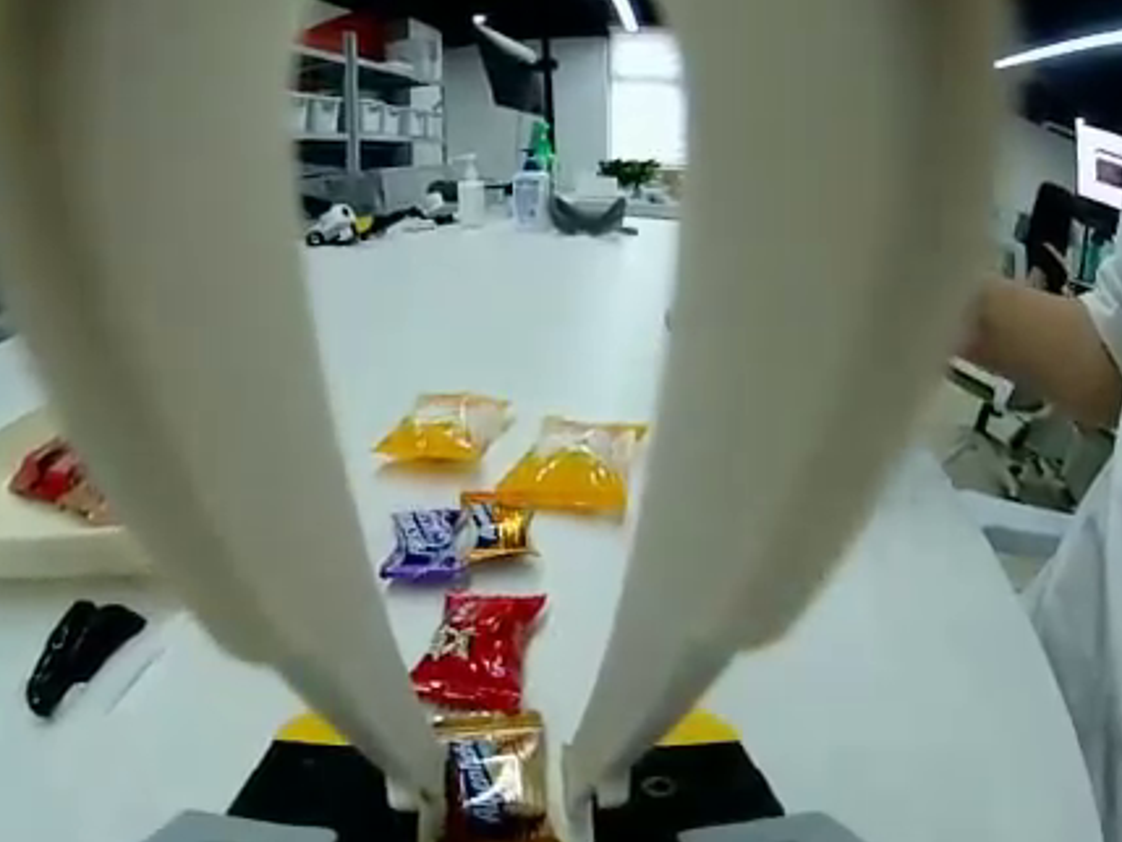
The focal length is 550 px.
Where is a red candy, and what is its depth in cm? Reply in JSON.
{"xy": [472, 668], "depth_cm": 13.3}
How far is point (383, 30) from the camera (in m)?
3.465
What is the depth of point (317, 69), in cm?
274.3
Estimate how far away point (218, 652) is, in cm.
14.5
